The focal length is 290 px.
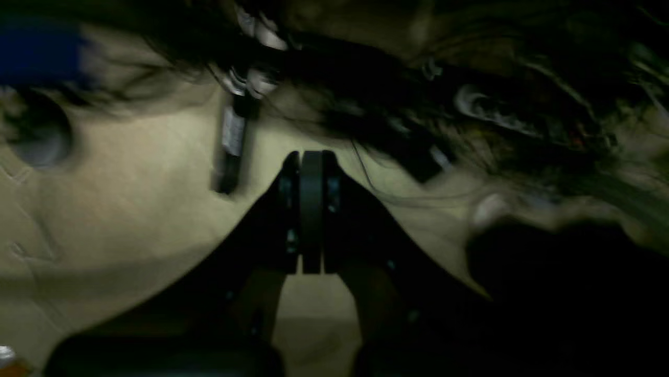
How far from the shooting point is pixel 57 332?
95.5cm

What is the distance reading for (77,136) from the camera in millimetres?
746

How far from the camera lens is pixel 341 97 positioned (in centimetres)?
70.7

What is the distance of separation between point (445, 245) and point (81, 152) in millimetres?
1010

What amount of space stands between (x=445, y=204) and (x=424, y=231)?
0.302 feet

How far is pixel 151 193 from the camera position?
790mm

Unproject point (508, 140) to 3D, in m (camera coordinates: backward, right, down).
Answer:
(-0.708, 0.430, -0.121)

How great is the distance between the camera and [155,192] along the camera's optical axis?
789mm

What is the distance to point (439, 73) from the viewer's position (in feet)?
2.216

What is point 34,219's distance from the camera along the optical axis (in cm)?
82.5

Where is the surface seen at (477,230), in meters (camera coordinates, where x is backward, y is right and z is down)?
(-0.761, 0.377, 0.111)

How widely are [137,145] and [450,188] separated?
829 mm

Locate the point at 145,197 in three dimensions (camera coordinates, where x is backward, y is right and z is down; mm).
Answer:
(-795, -529, 24)

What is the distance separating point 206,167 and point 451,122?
2.106 feet

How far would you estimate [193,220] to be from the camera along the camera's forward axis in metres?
0.813

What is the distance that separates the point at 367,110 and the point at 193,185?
0.506 meters

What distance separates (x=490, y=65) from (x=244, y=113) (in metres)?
0.602

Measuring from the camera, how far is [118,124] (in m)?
0.733
